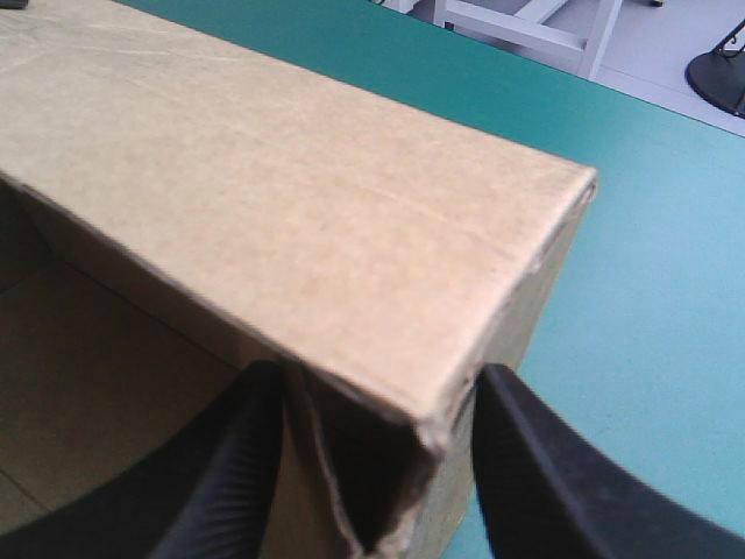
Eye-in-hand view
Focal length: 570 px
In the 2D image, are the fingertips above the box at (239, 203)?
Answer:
no
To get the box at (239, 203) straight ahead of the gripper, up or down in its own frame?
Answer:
up
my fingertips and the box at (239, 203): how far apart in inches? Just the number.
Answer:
2.1
